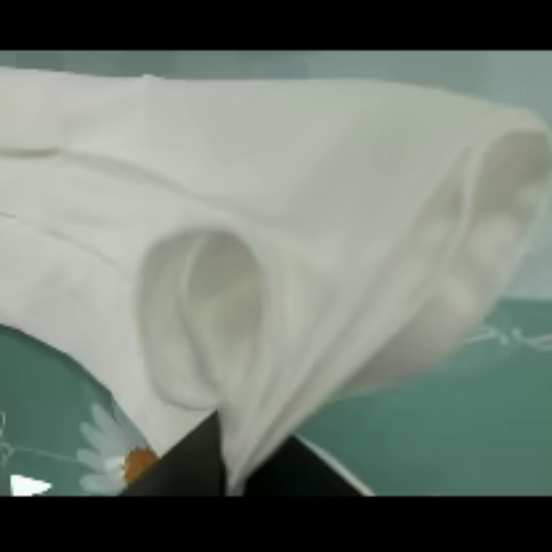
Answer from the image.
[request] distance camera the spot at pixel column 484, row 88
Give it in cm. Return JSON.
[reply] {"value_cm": 28.7}
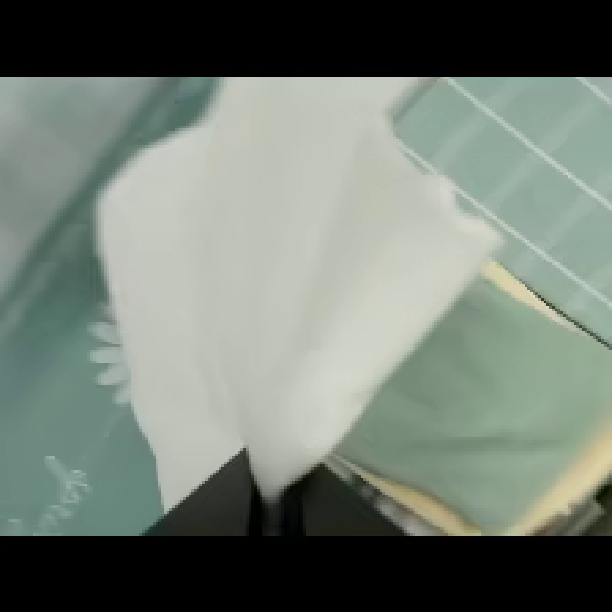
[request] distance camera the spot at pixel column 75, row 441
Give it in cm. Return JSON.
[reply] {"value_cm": 53.7}
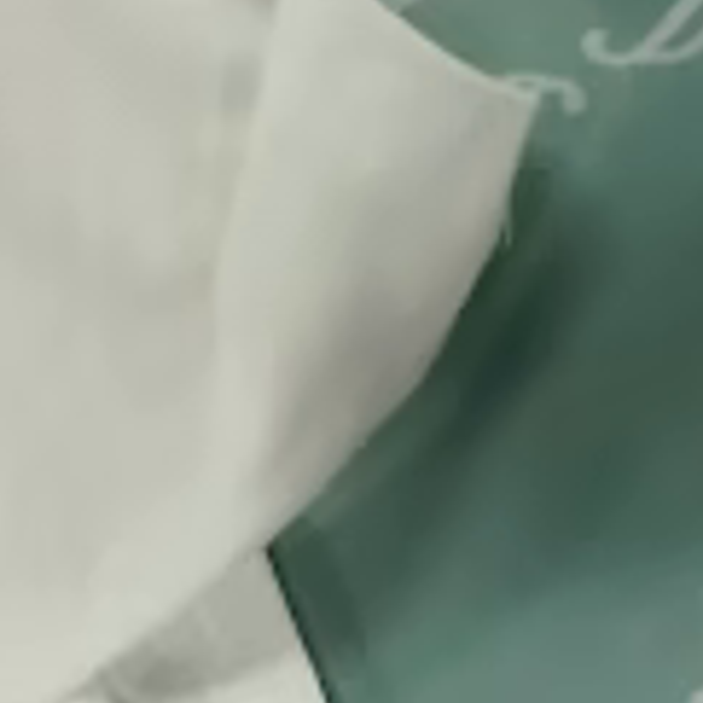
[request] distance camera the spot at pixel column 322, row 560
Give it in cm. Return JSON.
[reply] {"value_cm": 23.2}
